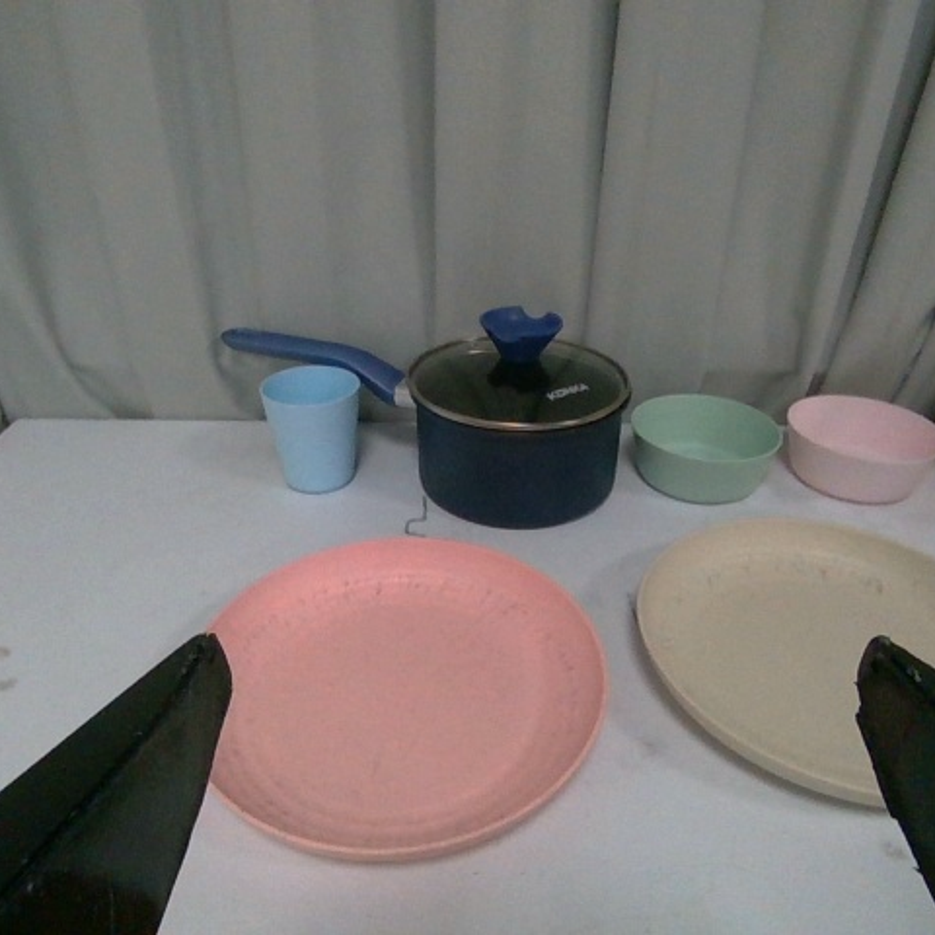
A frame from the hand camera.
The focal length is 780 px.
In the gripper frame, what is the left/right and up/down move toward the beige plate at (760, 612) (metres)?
Right by 0.185 m, then down by 0.250 m.

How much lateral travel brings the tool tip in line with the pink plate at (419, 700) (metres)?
Left by 0.028 m.

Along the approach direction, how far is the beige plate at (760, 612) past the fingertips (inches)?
12.1 in.

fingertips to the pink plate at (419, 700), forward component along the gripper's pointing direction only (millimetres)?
235 mm.

